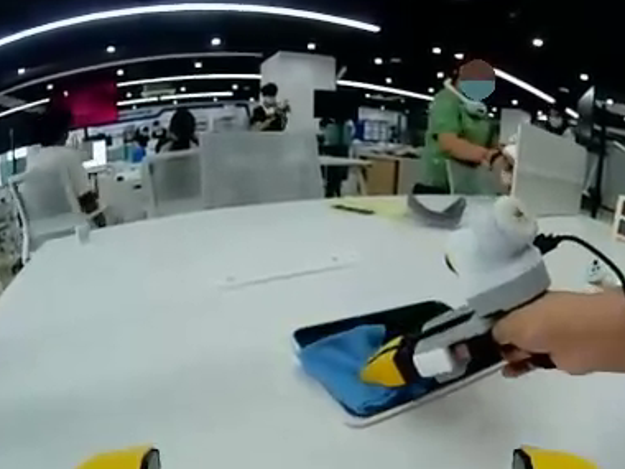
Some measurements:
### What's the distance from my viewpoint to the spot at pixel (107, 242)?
about 80.5 cm

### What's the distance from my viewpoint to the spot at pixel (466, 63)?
about 147.8 cm

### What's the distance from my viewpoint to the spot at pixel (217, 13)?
about 425.0 cm

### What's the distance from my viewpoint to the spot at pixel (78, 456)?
about 20.5 cm

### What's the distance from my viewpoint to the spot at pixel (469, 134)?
about 153.2 cm

